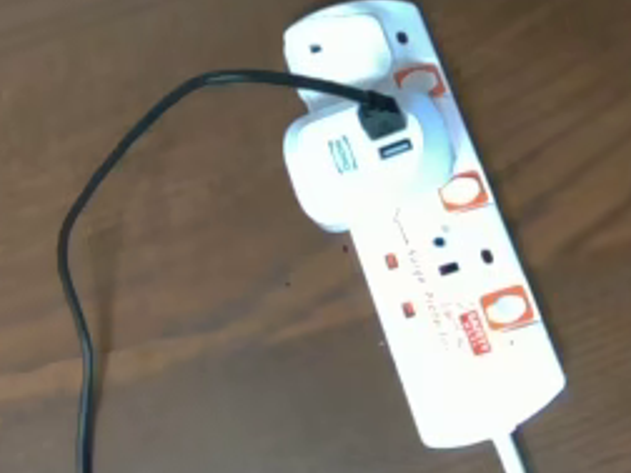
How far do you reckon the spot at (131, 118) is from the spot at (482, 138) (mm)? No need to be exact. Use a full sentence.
The 3D distance between the spot at (131, 118) and the spot at (482, 138) comes to 177 millimeters.

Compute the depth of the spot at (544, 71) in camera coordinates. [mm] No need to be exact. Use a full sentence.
From where the picture was taken, the spot at (544, 71) is about 395 millimeters away.

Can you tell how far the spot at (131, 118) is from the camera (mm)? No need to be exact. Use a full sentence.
Looking through the camera, the spot at (131, 118) is about 417 millimeters away.

